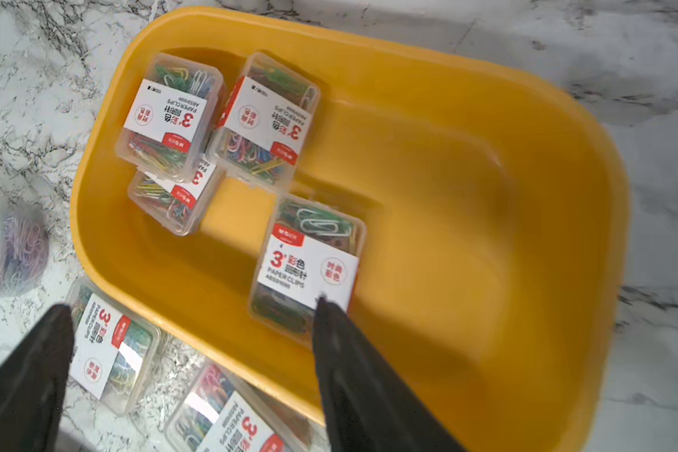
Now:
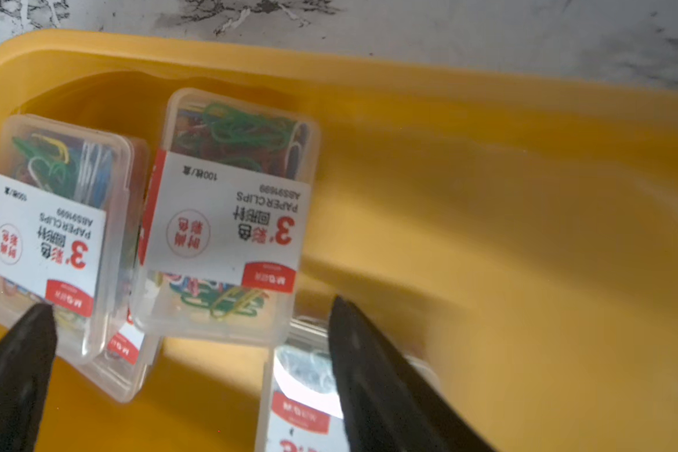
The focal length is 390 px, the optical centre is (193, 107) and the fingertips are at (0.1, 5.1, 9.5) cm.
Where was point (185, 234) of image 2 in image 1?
[247, 116]
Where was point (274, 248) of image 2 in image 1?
[289, 138]
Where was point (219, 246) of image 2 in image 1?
[262, 128]
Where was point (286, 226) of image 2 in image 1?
[296, 130]
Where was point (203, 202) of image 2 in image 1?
[258, 105]
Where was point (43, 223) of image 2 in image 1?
[169, 104]
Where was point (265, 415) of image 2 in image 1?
[268, 237]
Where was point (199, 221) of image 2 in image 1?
[255, 112]
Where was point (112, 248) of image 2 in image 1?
[205, 121]
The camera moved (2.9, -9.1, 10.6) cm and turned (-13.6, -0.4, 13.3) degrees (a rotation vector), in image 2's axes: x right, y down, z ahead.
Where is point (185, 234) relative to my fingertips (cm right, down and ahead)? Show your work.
In image 1: (247, 116)
Lens distortion: small
Corrected for the turn = (247, 116) rotated by (13.6, 0.4, -13.3) degrees = (241, 9)
Disparity in y = 9 - 234 = -225 px
Pixels from centre = 9 - 107 = -98 px
Depth = (focal length * move down - pixels from centre * move ahead) / disparity = (390 * (-9.1) - (-98) * 10.6) / (-225) = (-3549 - (-1038.8)) / (-225) = -2510.2 / (-225) = 11.2 cm
Right of the camera: about -0.2 cm
Down from the camera: about 3.4 cm
Offset = (right, down, depth) - fingertips = (-0.2, 3.4, 11.2) - (0.1, 5.1, 9.5) = (-0.3, -1.7, 1.7) cm
Is that point where the fingertips would close? no
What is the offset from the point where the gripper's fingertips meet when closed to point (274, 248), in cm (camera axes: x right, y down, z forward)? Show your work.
In image 1: (289, 138)
Lens distortion: small
Corrected for the turn = (289, 138) rotated by (13.6, 0.4, -13.3) degrees = (287, 22)
Disparity in y = 22 - 248 = -226 px
Pixels from centre = 22 - 107 = -85 px
Depth = (focal length * move down - pixels from centre * move ahead) / disparity = (390 * (-9.1) - (-85) * 10.6) / (-226) = (-3549 - (-901)) / (-226) = -2648 / (-226) = 11.7 cm
Right of the camera: about 2.4 cm
Down from the camera: about 3.9 cm
Offset = (right, down, depth) - fingertips = (2.4, 3.9, 11.7) - (0.1, 5.1, 9.5) = (2.3, -1.2, 2.2) cm
Is that point where the fingertips would close? no
